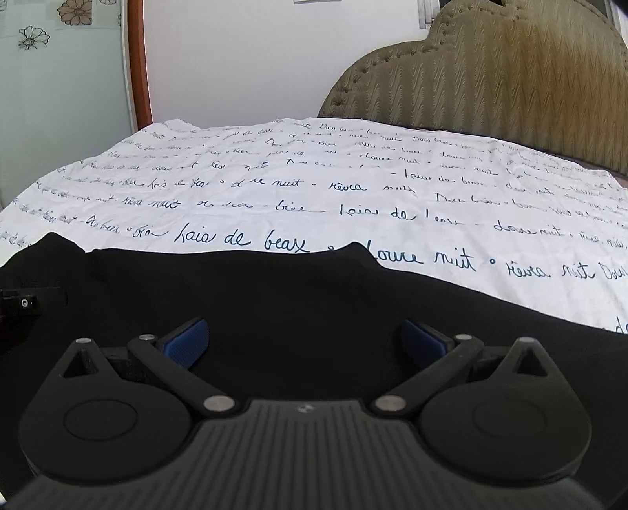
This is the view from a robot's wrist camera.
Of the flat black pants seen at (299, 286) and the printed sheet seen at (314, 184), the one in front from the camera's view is the flat black pants.
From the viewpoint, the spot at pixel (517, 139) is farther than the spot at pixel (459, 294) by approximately 67 cm.
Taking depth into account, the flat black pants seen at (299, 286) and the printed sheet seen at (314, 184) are 20 cm apart.
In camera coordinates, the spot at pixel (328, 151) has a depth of 43 cm.
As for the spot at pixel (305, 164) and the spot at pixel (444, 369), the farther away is the spot at pixel (305, 164).
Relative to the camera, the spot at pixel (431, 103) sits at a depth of 82 cm.
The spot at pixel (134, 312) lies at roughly 14 cm from the camera.
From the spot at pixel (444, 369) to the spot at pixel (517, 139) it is 113 cm.
